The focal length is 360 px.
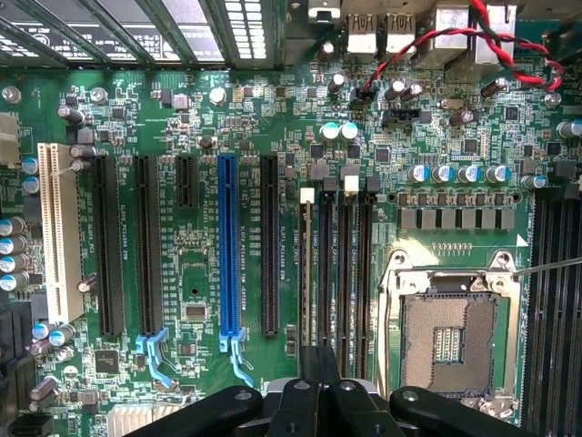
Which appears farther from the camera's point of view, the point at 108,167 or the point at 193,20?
the point at 108,167

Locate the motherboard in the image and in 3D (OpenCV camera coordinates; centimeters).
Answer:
(195, 273), at (-5.0, 2.7, 18.8)

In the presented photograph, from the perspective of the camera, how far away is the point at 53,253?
17.0 cm

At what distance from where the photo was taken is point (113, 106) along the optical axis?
0.587 feet

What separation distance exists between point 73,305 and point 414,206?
18.1 cm

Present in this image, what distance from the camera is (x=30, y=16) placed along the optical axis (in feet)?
0.424

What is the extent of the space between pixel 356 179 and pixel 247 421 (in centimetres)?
11.1

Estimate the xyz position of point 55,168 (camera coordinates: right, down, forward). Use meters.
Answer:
(-0.110, -0.025, 0.167)

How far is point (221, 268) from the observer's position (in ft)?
0.585

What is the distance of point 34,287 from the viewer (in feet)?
0.609

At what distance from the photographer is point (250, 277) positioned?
0.189 metres

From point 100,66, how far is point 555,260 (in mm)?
258

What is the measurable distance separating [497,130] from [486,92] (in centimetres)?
2.1

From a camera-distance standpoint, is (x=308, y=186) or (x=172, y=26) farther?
(x=308, y=186)

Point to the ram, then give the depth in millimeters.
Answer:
(306,273), 187 millimeters

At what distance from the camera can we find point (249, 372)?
0.636 feet

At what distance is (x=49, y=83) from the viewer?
0.579 feet

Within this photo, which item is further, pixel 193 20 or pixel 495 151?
pixel 495 151

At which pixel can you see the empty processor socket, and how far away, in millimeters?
[449, 340], 195 millimeters

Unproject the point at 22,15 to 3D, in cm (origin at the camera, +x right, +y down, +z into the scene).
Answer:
(-9.8, -7.6, 13.0)
